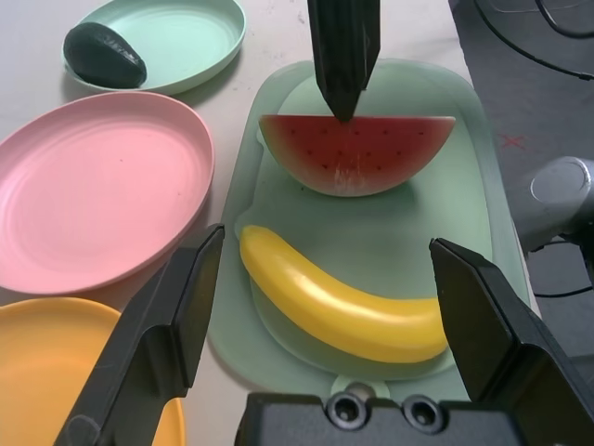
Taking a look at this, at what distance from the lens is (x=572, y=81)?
4.936ft

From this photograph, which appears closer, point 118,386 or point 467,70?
point 118,386

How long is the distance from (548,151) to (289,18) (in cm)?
128.5

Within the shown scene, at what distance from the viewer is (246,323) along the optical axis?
24.3cm

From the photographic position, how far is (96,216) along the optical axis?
29.4 cm

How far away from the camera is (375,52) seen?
220mm

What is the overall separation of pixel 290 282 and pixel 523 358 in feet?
0.502

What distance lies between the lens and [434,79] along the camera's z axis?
14.40 inches

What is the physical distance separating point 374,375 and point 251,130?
236mm

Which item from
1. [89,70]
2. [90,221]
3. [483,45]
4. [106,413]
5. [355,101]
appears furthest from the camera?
[483,45]

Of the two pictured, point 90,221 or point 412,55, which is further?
point 412,55

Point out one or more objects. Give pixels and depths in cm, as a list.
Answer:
- avocado (104, 55): 36.3 cm

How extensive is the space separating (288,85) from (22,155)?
0.251 m

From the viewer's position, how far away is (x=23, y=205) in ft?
0.979

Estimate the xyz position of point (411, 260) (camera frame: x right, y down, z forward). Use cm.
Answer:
(8.1, 2.5, 25.9)

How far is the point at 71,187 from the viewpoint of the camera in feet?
1.015

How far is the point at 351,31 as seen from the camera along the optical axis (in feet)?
0.623

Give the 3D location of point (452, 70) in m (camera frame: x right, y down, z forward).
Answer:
(0.160, -0.159, 0.375)
